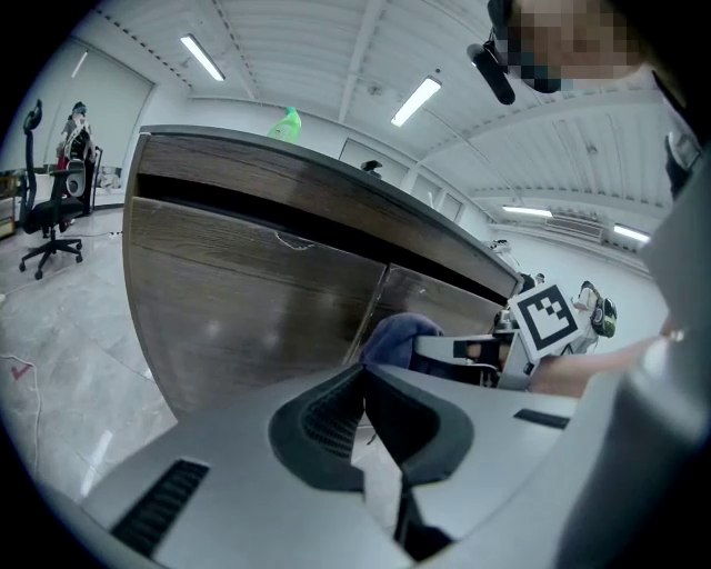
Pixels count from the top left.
Input: Depth reading at pixel [396, 193]?
Output: 19.0 centimeters
Input: How far from pixel [449, 240] is pixel [244, 228]?
Output: 27.6 centimeters
Input: depth of pixel [401, 148]
Output: 303.1 centimeters
Input: pixel [244, 228] further from lens than pixel [449, 240]
Reply YES or NO.
Output: NO
